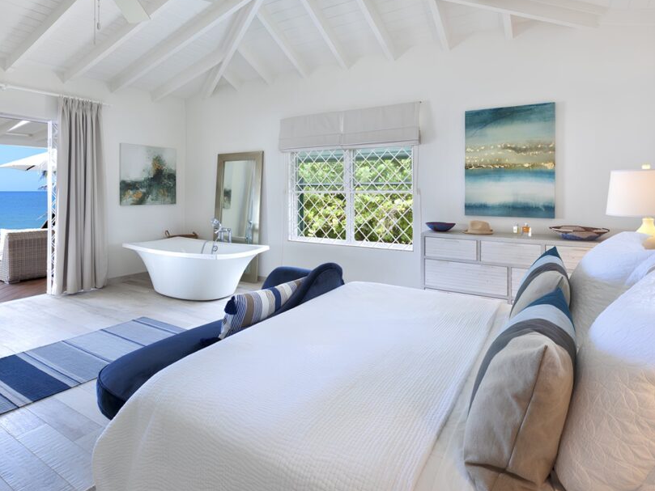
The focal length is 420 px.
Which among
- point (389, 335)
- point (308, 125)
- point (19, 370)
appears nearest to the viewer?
point (389, 335)

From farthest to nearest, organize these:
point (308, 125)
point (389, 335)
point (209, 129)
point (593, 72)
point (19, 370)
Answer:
point (209, 129)
point (308, 125)
point (593, 72)
point (19, 370)
point (389, 335)

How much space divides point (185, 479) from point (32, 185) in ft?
60.2

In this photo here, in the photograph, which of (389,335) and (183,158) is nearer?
(389,335)

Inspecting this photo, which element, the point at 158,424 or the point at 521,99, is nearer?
the point at 158,424

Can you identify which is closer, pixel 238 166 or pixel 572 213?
pixel 572 213

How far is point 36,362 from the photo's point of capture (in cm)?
299

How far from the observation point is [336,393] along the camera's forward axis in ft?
3.93

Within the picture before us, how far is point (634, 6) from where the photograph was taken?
3348mm

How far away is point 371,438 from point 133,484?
0.70m

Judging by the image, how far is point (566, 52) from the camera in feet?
12.2

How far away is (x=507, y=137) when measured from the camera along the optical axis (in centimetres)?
394

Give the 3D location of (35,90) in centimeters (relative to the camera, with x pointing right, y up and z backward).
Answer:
(-318, 169, -456)

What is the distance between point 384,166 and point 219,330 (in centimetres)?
310

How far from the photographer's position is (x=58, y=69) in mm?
4715

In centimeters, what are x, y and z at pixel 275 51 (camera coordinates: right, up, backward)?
(-61, 228, -495)

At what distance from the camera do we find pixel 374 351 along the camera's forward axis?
153 cm

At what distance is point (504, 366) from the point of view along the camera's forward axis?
91 cm

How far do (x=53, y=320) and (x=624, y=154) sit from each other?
17.3 feet

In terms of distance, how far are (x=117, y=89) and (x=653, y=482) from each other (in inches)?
238

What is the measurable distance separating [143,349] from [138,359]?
0.12 meters

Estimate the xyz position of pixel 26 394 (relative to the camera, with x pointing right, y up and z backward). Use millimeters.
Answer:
(-1812, -895, -2527)

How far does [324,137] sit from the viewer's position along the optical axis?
491cm
